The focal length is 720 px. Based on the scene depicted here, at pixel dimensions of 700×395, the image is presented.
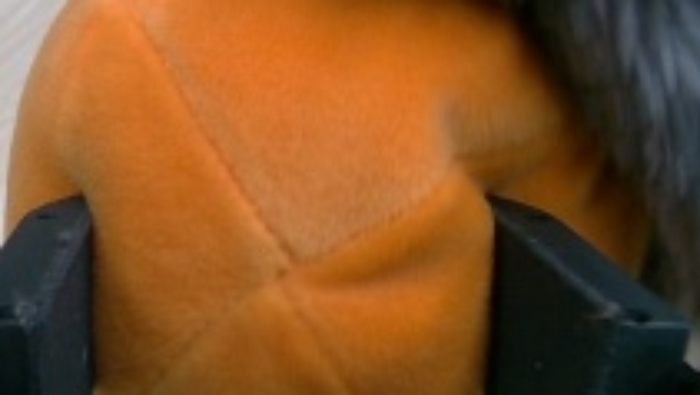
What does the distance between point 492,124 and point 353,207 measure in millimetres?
20

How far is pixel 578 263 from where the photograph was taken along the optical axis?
8.1 centimetres

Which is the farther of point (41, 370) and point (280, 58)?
point (280, 58)

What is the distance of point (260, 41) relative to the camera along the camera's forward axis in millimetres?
85

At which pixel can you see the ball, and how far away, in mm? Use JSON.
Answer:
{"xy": [280, 250], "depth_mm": 80}

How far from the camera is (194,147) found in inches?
3.23

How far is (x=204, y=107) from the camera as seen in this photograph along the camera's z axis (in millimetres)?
83

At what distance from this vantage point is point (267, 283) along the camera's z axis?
0.080 m

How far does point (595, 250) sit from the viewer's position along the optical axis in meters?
0.084

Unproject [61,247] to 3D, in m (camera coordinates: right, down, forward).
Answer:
(-0.032, 0.006, 0.077)

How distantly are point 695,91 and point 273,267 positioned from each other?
5.8 centimetres

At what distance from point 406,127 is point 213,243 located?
25 millimetres

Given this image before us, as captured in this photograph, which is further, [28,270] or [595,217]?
[595,217]

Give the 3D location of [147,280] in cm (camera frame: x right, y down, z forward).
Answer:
(-2.4, 1.0, 8.3)

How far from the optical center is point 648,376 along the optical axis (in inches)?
2.91

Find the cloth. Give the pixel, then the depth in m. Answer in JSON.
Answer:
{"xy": [678, 14], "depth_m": 0.096}

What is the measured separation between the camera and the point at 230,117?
82mm

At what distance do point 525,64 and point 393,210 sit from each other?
24mm
